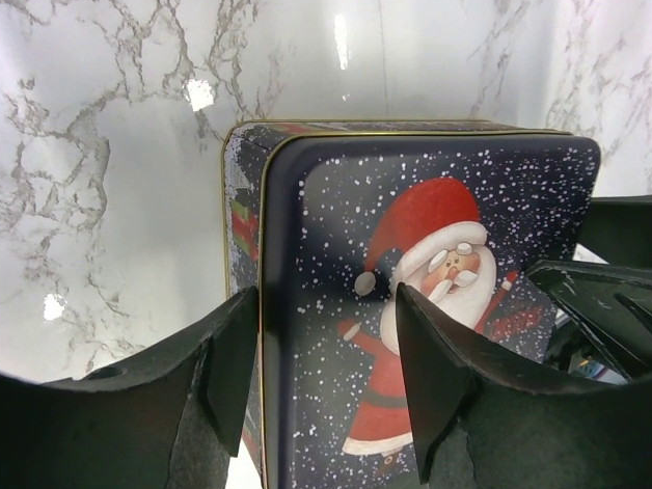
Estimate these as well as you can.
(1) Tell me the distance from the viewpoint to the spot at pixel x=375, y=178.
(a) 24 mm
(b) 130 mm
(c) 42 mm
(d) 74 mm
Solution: (b) 130 mm
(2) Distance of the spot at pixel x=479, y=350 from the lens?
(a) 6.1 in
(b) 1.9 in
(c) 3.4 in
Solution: (c) 3.4 in
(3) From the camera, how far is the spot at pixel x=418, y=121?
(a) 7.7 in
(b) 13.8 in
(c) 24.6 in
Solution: (a) 7.7 in
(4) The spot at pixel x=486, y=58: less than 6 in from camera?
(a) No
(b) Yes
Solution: (a) No
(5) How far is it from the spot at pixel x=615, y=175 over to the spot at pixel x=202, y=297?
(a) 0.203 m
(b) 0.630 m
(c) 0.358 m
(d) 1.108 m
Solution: (c) 0.358 m
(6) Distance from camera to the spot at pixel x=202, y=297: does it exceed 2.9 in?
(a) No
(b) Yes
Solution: (b) Yes
